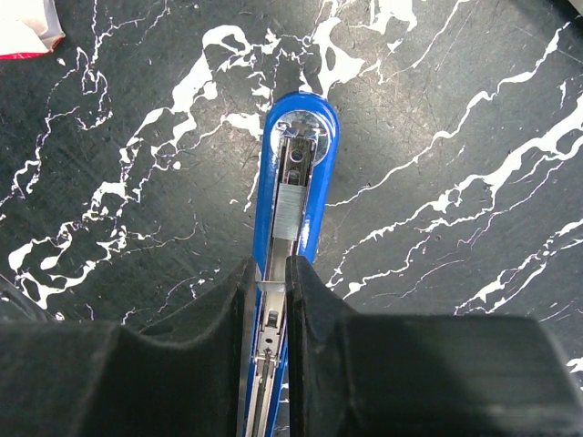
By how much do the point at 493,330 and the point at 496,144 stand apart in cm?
17.2

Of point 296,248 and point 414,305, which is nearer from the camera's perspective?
point 296,248

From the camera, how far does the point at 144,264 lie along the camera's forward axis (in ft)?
0.715

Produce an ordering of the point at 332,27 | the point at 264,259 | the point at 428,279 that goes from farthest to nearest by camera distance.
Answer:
the point at 428,279 > the point at 264,259 > the point at 332,27

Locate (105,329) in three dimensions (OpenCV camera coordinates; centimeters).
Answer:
(-1.7, 1.0, 3.3)

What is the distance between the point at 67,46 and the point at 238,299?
0.160m

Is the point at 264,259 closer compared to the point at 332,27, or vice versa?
the point at 332,27

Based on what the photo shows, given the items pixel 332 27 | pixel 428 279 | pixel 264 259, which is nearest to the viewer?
pixel 332 27

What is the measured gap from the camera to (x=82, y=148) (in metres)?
0.190

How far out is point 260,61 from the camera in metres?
0.167

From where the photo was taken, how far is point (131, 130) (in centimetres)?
18.4

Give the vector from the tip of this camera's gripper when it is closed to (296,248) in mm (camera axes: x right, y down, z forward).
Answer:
(10, -4, 25)

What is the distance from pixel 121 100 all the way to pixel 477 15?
17.1 centimetres

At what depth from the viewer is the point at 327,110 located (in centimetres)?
16.9

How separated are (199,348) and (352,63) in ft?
0.511

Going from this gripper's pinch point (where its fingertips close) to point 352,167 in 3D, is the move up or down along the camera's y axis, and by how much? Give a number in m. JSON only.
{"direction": "up", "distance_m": 0.045}

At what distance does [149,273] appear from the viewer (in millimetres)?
221

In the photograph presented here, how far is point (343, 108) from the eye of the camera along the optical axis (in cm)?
17.4

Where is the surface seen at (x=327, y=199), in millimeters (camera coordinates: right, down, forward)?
(19, -12, 194)

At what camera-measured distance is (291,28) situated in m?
0.161

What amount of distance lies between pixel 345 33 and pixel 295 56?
0.025 meters

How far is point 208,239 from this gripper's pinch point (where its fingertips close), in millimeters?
72

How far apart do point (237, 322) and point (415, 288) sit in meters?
0.160

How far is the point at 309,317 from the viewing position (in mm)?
80

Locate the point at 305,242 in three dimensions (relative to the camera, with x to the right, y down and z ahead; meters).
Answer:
(0.007, 0.011, 0.183)

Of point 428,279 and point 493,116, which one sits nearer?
point 493,116

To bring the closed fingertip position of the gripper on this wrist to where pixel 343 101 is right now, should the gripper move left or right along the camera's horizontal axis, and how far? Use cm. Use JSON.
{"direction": "right", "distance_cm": 3.3}
